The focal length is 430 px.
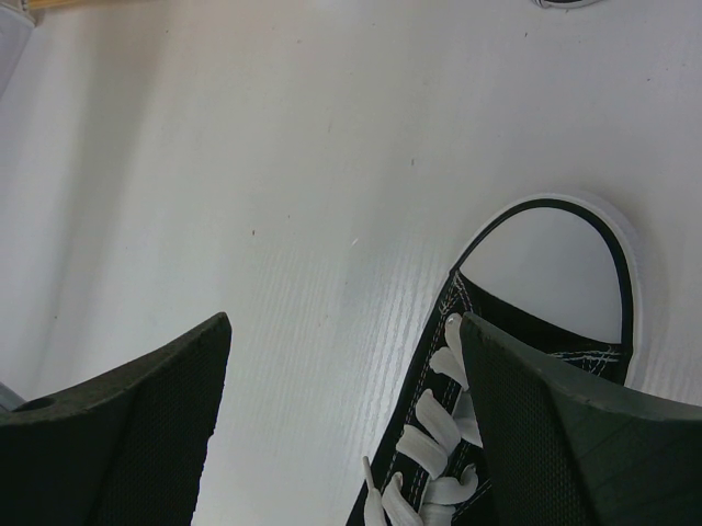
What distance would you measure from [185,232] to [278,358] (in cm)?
12.8

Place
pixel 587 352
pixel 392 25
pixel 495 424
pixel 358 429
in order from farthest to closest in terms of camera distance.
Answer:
pixel 392 25
pixel 358 429
pixel 587 352
pixel 495 424

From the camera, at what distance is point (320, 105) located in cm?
28.3

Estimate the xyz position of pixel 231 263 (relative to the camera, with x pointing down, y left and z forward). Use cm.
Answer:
(0.0, 8.3, 30.3)

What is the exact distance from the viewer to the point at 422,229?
9.44 inches

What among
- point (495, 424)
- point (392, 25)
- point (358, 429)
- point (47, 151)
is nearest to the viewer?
point (495, 424)

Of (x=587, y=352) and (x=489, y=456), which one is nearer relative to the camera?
(x=489, y=456)

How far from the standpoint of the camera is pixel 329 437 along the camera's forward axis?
0.826 ft

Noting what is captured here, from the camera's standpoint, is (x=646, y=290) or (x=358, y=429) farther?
(x=358, y=429)

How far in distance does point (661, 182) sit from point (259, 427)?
259 millimetres

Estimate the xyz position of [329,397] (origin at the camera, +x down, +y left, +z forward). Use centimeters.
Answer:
(7.9, 1.2, 25.5)

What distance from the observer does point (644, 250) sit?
7.46 inches

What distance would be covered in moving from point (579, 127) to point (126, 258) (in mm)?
342

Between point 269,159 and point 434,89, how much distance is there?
0.120m

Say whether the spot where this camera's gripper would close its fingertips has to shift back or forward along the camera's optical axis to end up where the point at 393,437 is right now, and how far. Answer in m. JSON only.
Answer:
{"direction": "forward", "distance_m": 0.034}

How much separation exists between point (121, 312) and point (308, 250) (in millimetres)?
190

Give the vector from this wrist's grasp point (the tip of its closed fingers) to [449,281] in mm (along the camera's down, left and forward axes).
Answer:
(-13, -47, 46)

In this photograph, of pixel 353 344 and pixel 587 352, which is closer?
pixel 587 352

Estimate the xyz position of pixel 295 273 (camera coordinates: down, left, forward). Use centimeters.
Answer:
(0.6, 3.4, 27.6)

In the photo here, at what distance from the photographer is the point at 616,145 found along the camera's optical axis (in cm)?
19.9

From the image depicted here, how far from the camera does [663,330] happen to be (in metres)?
0.183

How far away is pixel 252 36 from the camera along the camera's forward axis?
1.049 feet

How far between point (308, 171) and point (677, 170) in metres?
0.196

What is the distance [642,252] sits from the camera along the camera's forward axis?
0.623ft

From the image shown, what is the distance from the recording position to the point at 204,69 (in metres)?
0.341

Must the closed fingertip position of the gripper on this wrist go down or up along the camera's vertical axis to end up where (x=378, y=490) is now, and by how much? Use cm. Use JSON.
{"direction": "down", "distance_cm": 6.8}

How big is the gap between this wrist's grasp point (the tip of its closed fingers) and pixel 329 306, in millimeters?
114
